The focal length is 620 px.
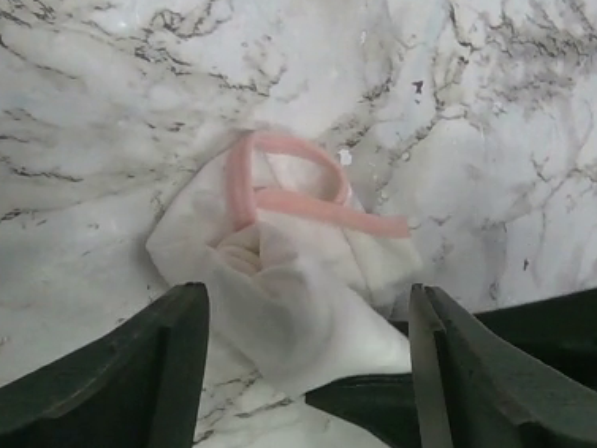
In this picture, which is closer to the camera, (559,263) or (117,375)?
(117,375)

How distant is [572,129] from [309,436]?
22.7 centimetres

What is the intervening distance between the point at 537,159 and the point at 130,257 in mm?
234

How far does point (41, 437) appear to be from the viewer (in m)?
0.067

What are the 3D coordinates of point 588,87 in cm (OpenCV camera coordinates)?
(16.7, -7.8, 34.6)

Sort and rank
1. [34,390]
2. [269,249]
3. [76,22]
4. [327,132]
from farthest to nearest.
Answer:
[327,132], [269,249], [76,22], [34,390]

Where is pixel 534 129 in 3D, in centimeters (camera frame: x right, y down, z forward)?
(12.4, -5.0, 31.7)

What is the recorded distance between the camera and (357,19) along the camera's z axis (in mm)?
217

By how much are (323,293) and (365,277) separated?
42mm

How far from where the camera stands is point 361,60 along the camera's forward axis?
0.223 metres

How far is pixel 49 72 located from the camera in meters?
0.155

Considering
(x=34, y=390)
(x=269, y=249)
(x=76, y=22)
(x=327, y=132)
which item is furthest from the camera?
(x=327, y=132)

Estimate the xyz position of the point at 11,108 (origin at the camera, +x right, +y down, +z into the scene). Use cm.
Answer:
(-6.8, -2.8, 15.2)

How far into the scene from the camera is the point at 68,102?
0.160 meters

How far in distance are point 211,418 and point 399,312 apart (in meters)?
0.085

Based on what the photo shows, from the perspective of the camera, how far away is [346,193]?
22.3 centimetres

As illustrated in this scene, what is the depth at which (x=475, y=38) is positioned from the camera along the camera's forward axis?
0.264 metres

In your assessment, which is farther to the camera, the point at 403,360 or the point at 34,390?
the point at 403,360

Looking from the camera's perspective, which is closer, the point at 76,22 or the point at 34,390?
the point at 34,390

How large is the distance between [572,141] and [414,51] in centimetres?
15.9

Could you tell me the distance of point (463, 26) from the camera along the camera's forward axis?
0.841 ft

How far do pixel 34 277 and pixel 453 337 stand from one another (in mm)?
114

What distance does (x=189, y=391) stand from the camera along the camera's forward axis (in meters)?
0.130
